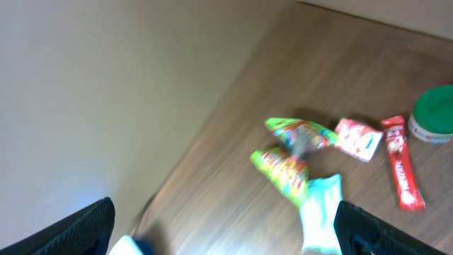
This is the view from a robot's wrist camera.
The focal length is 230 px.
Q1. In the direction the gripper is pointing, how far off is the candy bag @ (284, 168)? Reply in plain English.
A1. Projected onto the approach axis, the distance from the fingertips to the candy bag @ (284, 168) comes to 30.4 centimetres.

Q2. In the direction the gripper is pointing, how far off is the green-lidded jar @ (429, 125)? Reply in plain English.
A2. Projected onto the approach axis, the distance from the fingertips to the green-lidded jar @ (429, 125) comes to 23.3 centimetres.

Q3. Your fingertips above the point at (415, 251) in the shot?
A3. Yes.

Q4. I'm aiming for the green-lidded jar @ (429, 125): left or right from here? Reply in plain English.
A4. In this image, the green-lidded jar @ (429, 125) sits on the gripper's right.

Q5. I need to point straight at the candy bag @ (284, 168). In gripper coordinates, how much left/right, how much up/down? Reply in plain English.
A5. To line the gripper up with the candy bag @ (284, 168) in its own frame, it should move 11.5 centimetres to the right and 19.1 centimetres down.

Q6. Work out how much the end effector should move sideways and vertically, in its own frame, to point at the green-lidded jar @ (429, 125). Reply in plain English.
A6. The in-plane displacement from the gripper axis to the green-lidded jar @ (429, 125) amounts to 29.8 centimetres to the right and 6.4 centimetres down.

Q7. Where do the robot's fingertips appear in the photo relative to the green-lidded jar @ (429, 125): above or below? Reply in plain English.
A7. The robot's fingertips appear below the green-lidded jar @ (429, 125) in the photo.

